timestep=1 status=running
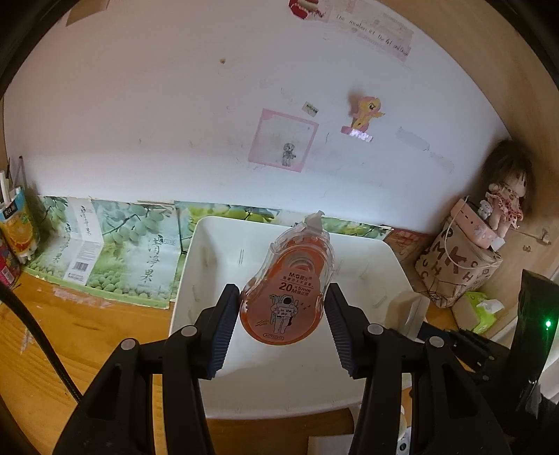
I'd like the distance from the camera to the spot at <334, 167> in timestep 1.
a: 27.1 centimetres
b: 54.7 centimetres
a: 27.1 centimetres

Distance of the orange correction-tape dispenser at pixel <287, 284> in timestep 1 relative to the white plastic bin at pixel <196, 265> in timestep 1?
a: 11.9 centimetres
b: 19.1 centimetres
b: 19.1 centimetres

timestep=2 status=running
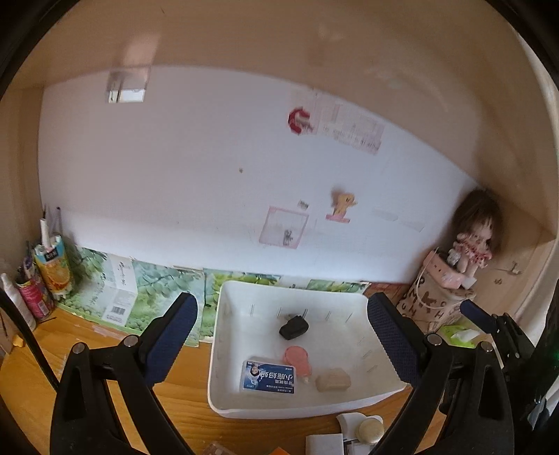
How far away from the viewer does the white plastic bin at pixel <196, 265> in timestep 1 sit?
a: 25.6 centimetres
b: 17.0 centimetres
a: 25.6 centimetres

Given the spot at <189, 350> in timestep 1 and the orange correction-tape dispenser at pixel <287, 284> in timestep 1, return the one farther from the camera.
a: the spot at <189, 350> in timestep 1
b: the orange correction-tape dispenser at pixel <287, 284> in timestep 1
b: the orange correction-tape dispenser at pixel <287, 284> in timestep 1

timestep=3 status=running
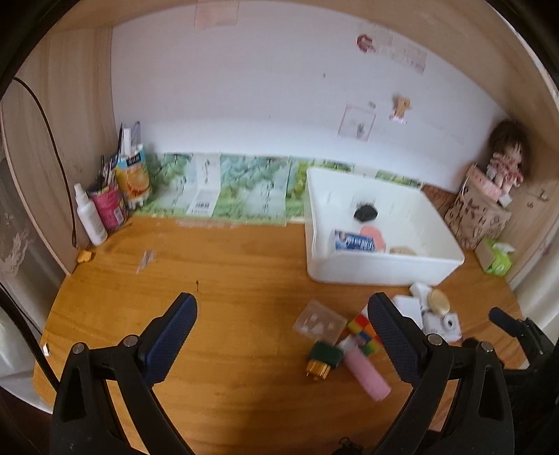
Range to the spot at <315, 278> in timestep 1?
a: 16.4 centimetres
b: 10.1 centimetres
b: 10.1 centimetres

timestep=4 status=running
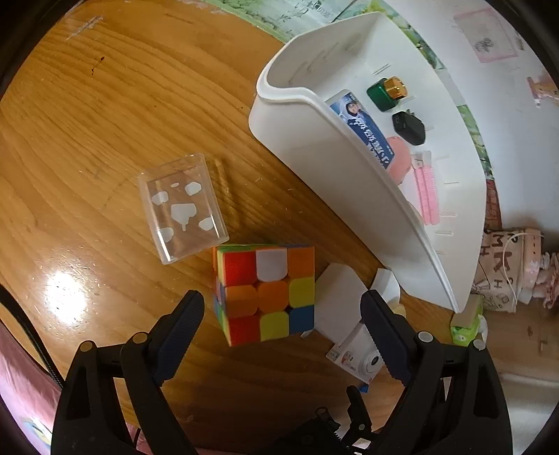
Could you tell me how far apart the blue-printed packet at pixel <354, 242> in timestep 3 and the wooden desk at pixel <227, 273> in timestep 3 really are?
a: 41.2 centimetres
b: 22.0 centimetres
b: 22.0 centimetres

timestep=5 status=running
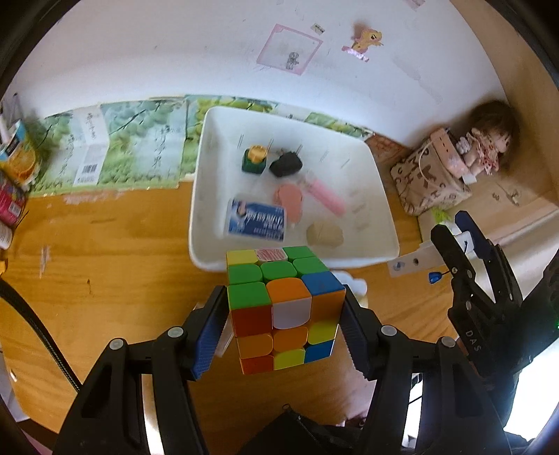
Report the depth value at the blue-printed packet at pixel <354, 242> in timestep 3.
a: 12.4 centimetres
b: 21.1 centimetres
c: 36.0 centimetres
c: 36.0 centimetres

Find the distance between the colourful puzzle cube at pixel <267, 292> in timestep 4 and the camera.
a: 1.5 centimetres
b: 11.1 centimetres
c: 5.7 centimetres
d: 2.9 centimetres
b: 11.1 centimetres

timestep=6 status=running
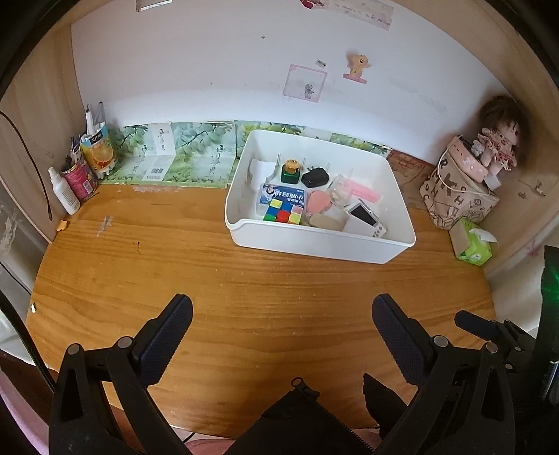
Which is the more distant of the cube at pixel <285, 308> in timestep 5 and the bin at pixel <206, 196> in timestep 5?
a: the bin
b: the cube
a: the bin

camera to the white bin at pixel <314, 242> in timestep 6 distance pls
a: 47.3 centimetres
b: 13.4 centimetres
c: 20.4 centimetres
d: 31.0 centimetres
d: 31.0 centimetres

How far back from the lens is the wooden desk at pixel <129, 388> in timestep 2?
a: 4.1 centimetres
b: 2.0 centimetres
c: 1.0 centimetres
a: 4.1 centimetres

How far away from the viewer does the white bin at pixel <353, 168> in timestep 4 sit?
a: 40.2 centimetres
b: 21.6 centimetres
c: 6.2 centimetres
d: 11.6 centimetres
d: 11.6 centimetres

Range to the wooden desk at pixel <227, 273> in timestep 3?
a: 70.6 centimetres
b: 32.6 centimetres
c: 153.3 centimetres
b: 32.6 centimetres

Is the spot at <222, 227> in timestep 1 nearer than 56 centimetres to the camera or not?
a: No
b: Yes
b: Yes

